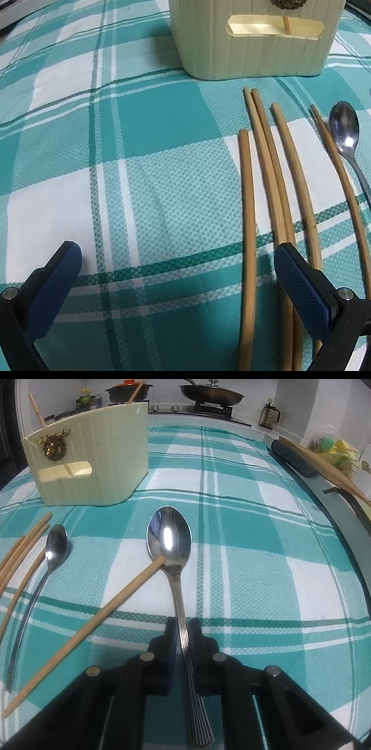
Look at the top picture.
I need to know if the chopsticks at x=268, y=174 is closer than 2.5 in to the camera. no
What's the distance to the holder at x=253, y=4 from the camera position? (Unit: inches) 5.0 in
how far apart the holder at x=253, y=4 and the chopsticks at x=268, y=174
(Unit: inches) 5.0 in
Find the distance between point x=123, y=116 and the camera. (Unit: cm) 17.9 cm
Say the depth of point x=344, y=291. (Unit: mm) 66 mm
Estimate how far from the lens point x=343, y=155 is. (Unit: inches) 6.0 in
